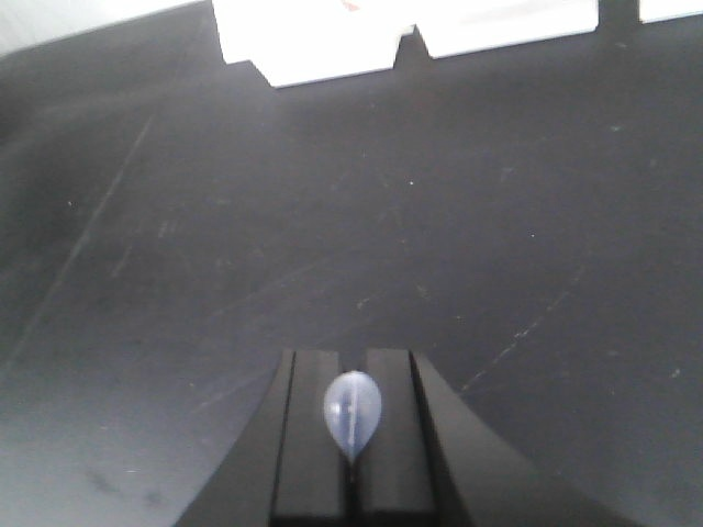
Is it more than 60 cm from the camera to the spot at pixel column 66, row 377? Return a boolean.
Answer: false
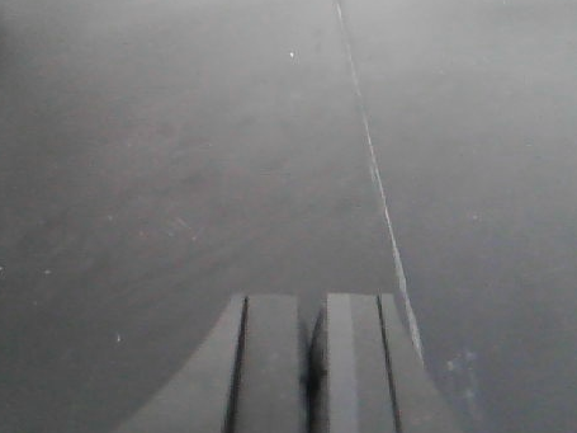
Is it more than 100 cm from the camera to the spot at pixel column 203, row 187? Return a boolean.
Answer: false
